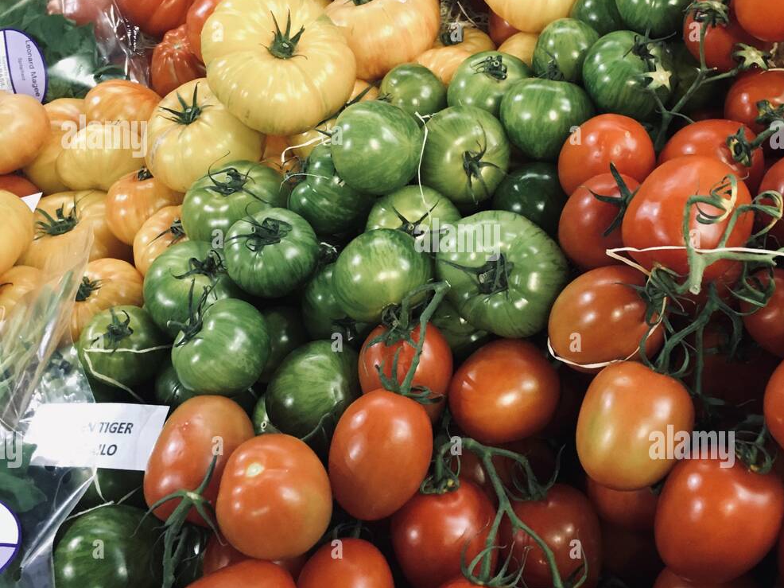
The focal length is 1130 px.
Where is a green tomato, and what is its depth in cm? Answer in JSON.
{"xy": [502, 273], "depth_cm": 56.1}
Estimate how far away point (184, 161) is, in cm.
72.3
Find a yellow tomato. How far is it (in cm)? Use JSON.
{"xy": [277, 58], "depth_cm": 71.2}
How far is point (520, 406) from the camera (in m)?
0.554
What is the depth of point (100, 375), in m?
0.632
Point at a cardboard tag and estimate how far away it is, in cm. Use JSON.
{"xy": [96, 435], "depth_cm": 59.1}
